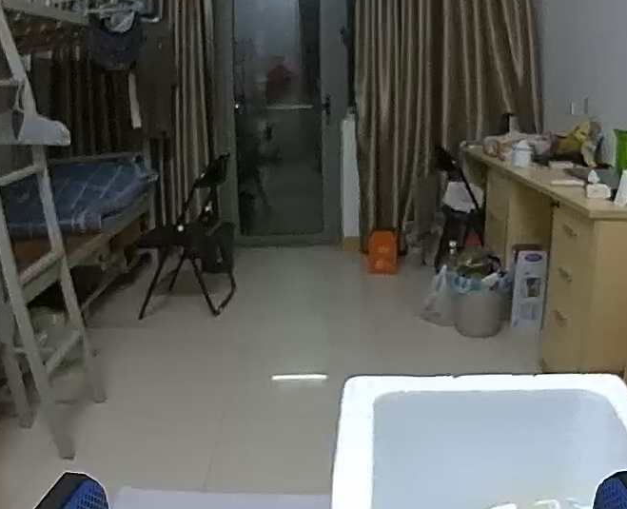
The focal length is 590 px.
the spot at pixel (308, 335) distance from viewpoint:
2.58 metres.
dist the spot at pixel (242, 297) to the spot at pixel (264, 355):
0.70 metres.
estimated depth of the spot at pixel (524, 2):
3.34 metres.
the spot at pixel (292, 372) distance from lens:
2.25 metres.
